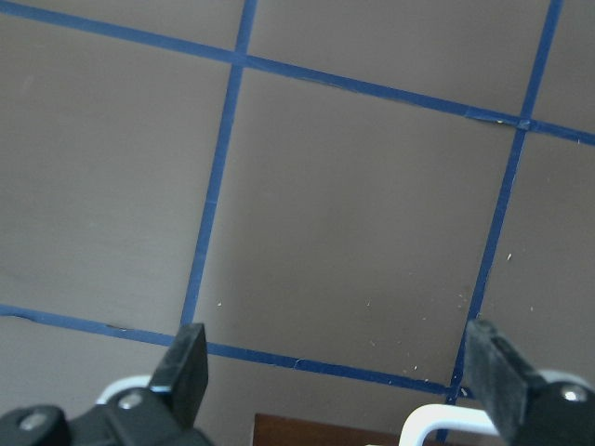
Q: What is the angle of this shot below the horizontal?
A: ~84 degrees.
